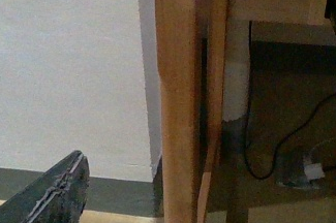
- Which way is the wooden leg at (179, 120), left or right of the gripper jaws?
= left
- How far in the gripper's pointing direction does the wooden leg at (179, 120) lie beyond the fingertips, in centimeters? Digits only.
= 26.6
